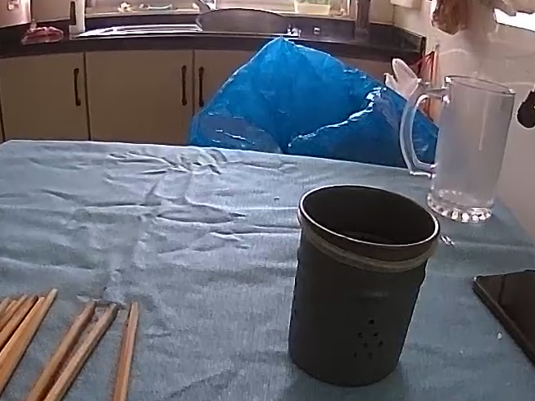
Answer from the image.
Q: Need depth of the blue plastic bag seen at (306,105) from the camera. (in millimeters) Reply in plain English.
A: From the lens, the blue plastic bag seen at (306,105) is about 875 millimeters away.
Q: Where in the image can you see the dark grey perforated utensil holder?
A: (360,293)
